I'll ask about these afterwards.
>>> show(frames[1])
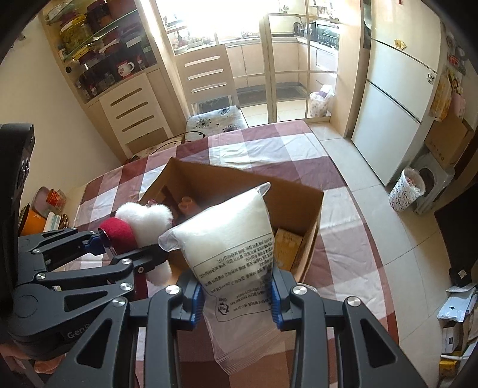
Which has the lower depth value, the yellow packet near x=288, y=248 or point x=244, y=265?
point x=244, y=265
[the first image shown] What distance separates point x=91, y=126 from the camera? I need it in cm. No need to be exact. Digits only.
92
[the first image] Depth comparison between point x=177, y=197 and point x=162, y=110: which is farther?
point x=162, y=110
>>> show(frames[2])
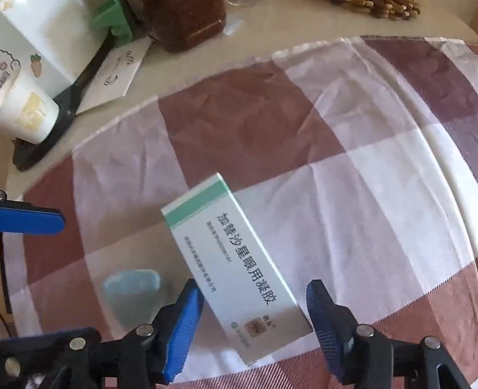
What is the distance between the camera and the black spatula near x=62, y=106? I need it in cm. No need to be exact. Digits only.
20
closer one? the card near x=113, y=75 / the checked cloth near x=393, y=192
checked cloth
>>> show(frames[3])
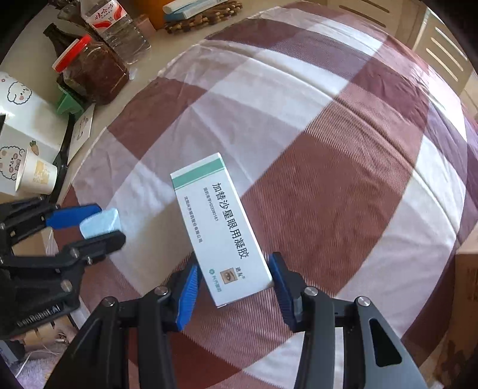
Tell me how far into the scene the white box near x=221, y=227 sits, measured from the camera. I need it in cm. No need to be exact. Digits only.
10
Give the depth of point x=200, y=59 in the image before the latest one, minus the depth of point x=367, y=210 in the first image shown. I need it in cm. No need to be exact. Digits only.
-87
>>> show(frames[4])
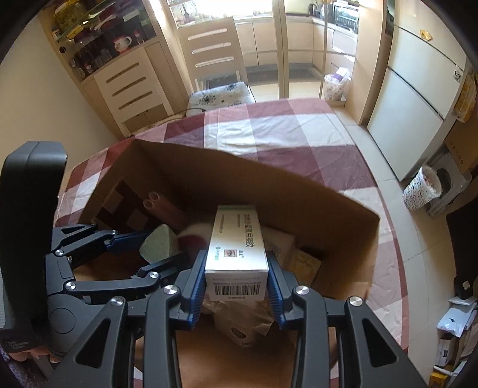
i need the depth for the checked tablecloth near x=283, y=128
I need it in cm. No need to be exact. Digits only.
35
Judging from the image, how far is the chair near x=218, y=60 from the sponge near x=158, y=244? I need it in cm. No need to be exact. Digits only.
117
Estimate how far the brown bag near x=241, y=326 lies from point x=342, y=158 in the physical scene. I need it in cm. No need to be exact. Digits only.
32
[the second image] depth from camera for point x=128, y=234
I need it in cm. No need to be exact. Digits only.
15
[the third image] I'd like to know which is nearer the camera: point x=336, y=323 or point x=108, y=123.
point x=336, y=323
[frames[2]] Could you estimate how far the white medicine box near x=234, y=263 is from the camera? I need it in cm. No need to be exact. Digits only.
11
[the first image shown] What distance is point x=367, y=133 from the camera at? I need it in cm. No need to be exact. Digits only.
113
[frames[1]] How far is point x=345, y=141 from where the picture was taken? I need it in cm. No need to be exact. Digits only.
142
